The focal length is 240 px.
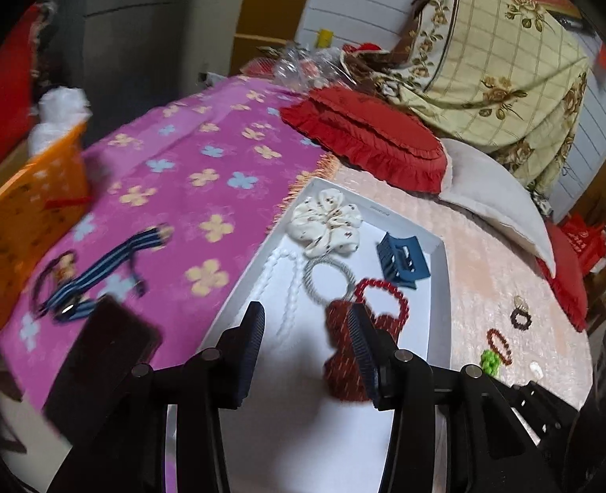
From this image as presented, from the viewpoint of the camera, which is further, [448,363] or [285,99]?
[285,99]

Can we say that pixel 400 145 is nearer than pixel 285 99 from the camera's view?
Yes

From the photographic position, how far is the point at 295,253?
262 millimetres

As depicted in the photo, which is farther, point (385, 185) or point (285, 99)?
point (285, 99)

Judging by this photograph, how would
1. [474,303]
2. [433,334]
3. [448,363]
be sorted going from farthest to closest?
[474,303]
[433,334]
[448,363]

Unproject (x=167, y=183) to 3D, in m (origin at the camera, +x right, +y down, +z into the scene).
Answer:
(-0.187, -0.088, 0.292)

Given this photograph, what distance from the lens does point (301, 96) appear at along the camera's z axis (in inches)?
24.11

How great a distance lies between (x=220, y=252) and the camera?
9.79 inches

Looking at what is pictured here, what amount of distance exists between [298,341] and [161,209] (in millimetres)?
224

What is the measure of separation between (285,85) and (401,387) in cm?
77.9

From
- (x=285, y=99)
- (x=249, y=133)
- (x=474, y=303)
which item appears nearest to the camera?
(x=474, y=303)

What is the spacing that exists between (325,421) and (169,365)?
0.458 ft

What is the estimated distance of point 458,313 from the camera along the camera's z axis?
272 millimetres

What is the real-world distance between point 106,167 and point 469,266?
620 millimetres

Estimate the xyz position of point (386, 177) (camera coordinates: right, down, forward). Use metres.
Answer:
(0.152, -0.126, 0.414)

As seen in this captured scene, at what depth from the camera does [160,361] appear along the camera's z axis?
165 mm

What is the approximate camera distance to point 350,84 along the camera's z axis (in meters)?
0.669

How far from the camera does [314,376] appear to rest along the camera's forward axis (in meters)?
0.188

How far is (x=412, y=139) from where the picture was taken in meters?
0.410

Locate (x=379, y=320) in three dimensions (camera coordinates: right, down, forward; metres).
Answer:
(0.070, 0.068, 0.208)

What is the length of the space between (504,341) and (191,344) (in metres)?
0.423

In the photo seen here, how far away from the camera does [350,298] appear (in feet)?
0.792

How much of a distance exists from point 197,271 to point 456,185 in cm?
48.9
